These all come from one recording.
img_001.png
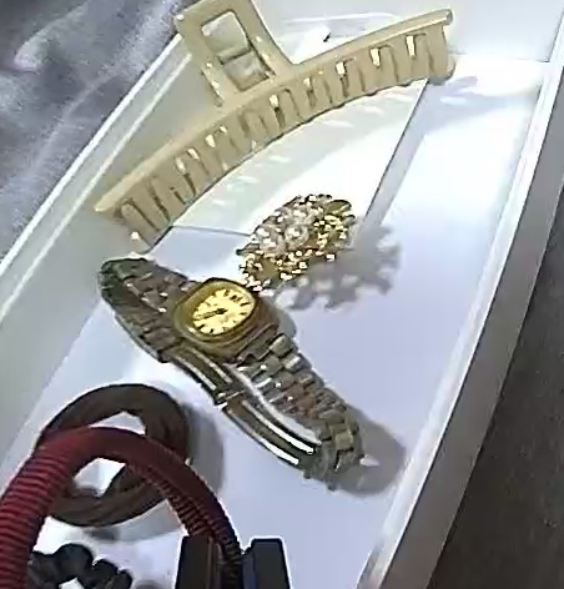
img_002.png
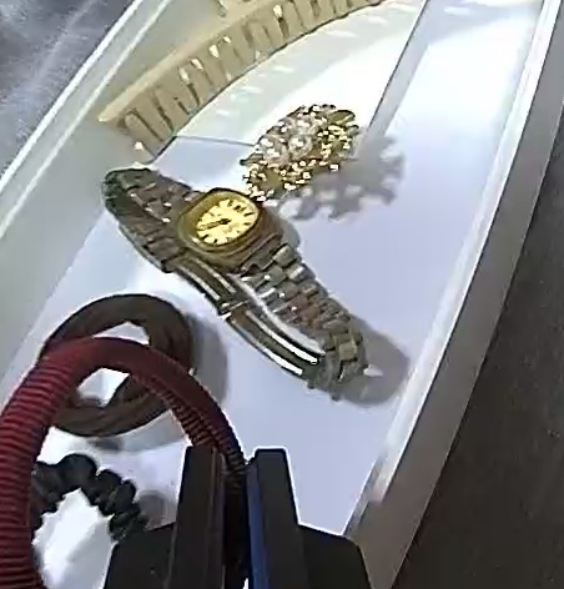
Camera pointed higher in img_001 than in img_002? Yes
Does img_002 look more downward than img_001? Yes
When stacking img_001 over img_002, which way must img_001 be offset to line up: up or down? Up
